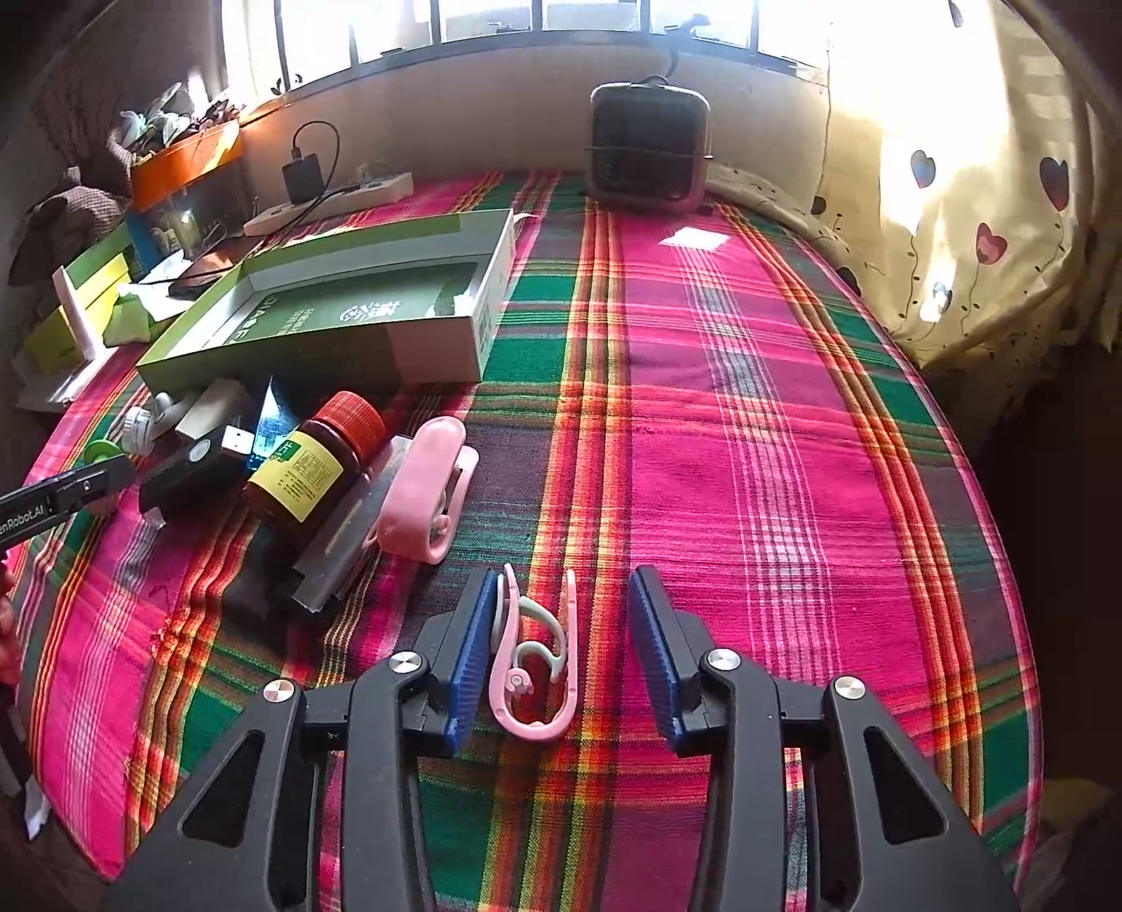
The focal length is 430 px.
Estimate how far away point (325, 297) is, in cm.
25.9
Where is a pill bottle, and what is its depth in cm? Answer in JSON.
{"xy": [313, 466], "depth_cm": 12.8}
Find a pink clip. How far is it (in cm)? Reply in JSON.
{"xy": [418, 518], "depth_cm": 12.2}
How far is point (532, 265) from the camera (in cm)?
27.2
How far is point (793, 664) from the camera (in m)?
0.108
